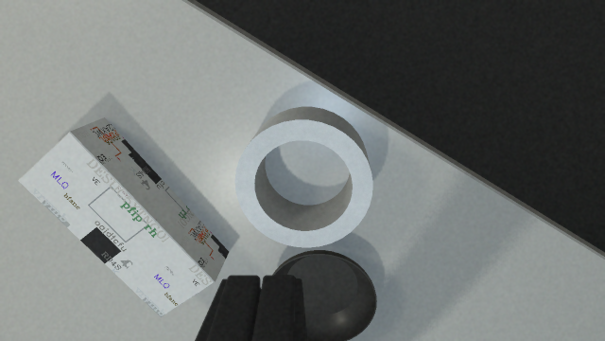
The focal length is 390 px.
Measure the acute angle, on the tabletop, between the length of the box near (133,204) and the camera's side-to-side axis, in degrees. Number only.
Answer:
52
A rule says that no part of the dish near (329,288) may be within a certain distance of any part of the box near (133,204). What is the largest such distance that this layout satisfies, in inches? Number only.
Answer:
1.8
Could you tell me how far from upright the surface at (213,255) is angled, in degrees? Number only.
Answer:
0
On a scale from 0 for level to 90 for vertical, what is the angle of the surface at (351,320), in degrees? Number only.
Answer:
53
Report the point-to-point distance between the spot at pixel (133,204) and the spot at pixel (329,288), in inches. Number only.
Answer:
7.8
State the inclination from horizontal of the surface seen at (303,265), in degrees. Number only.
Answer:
0
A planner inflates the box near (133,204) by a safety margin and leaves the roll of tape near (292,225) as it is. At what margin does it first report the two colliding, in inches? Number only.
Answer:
2.5
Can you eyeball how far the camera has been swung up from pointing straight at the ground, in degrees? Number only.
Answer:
21
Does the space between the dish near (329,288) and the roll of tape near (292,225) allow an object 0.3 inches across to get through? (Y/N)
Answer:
Y.
